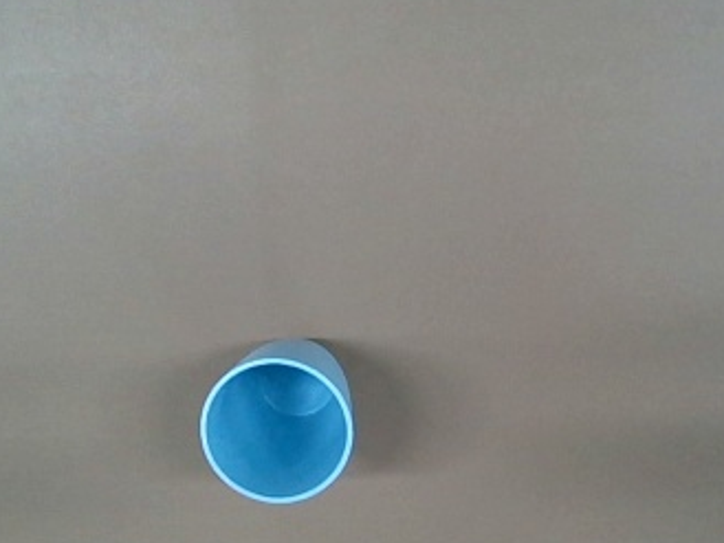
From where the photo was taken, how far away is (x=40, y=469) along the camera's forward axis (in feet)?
1.83

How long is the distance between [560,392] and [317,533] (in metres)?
0.18

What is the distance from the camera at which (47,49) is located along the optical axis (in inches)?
20.45

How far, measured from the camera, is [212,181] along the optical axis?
524mm

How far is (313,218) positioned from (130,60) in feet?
0.48

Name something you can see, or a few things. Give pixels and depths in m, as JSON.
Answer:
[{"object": "cup", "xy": [282, 427], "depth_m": 0.524}]

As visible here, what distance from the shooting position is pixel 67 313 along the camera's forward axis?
0.54 m

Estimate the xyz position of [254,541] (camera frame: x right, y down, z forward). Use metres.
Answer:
(-0.071, 0.178, 0.555)

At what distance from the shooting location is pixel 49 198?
532mm

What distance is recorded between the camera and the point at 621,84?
50.0 cm

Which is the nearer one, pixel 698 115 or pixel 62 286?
pixel 698 115

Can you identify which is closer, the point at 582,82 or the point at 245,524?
the point at 582,82

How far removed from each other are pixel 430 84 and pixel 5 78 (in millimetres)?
259

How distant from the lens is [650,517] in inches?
21.04

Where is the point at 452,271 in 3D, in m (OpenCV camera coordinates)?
(0.055, 0.000, 0.522)

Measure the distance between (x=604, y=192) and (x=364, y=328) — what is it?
167 millimetres

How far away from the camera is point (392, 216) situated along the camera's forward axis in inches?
20.46
